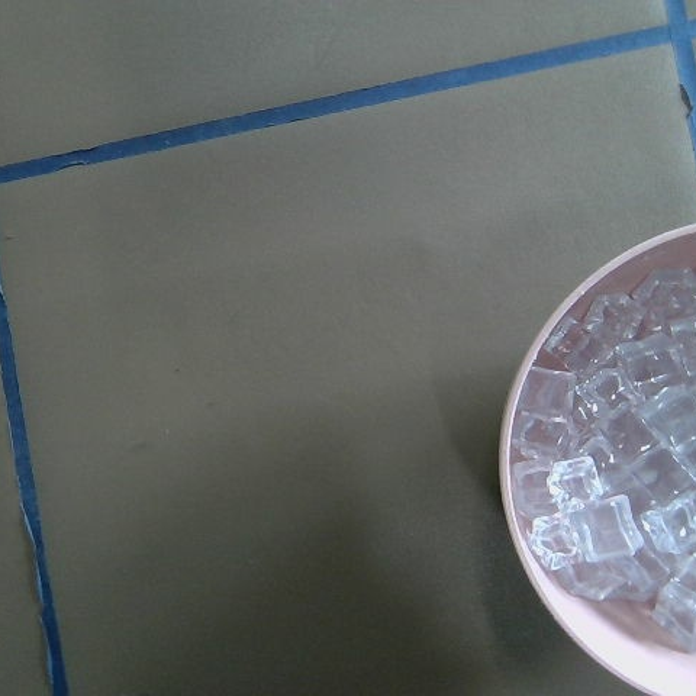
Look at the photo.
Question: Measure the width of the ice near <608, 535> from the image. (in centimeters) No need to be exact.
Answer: 3

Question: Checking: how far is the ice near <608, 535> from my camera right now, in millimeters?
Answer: 305

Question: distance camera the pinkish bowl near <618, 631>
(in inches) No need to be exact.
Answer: 12

